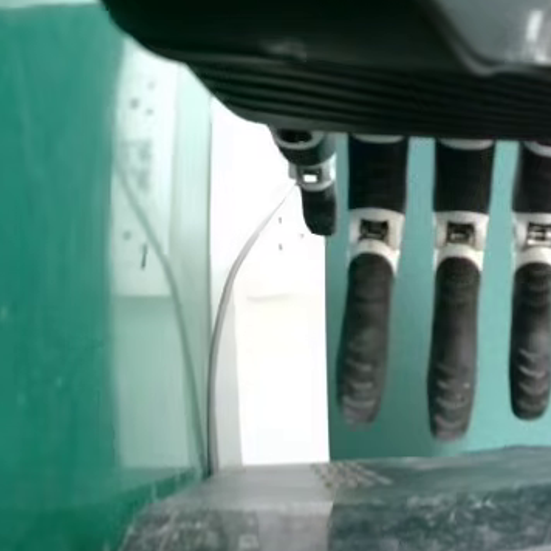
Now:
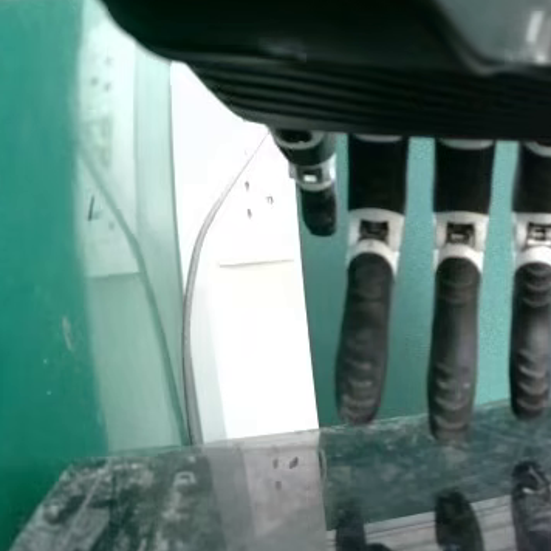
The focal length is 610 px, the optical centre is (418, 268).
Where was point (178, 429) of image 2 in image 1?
[200, 455]
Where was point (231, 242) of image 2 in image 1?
[261, 275]
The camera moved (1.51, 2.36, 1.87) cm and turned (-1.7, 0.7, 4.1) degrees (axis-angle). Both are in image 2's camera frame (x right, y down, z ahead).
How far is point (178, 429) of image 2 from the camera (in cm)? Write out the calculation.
Same point in image 1: (200, 455)
Lens distortion: too large to triangulate
Depth ≈ 42.7 cm
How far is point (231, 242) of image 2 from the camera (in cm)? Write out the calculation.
Same point in image 1: (261, 275)
Lens distortion: too large to triangulate
Depth ≈ 51.4 cm
